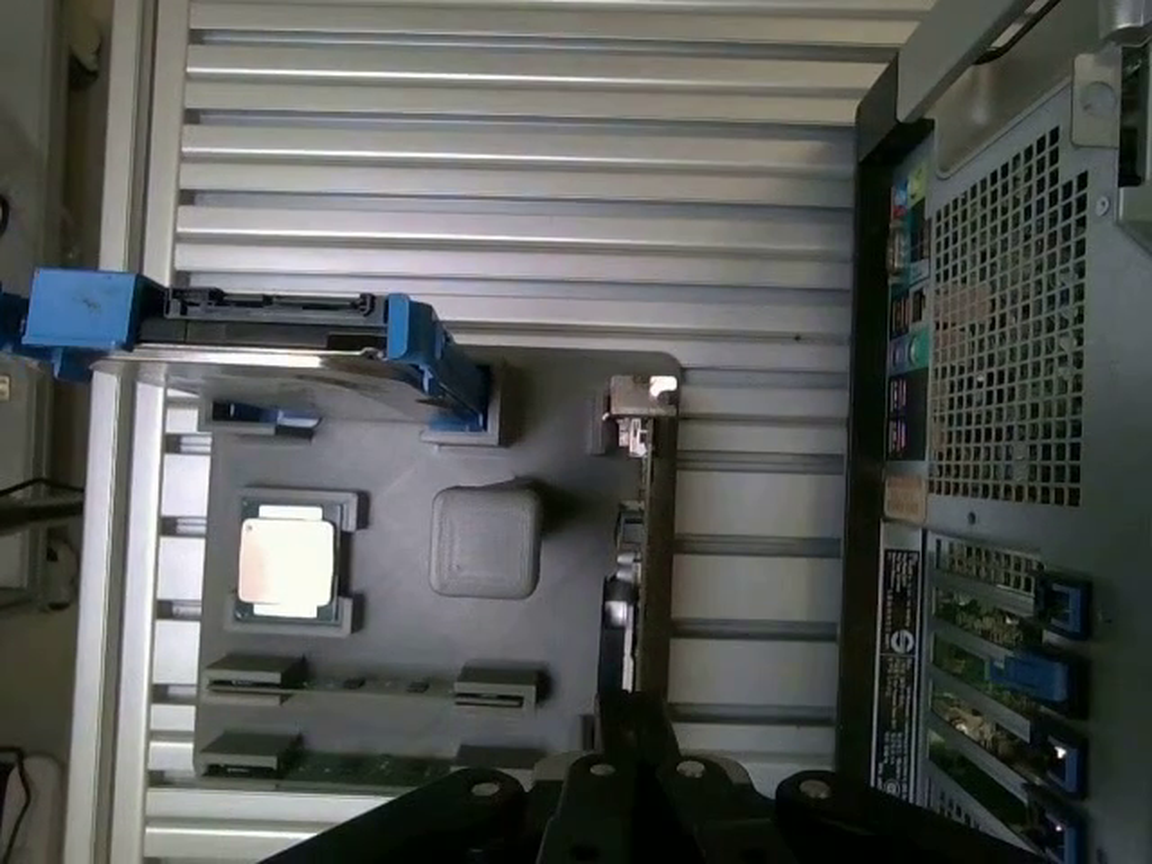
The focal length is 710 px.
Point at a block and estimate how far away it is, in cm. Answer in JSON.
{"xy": [485, 540], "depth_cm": 18.9}
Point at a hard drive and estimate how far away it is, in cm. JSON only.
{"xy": [270, 351], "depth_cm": 18.3}
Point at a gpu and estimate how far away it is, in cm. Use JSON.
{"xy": [625, 558], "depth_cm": 26.1}
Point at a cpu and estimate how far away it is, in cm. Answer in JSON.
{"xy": [290, 558], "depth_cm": 31.5}
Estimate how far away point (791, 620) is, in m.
0.33
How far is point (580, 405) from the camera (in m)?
0.33
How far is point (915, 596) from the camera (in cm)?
31.2
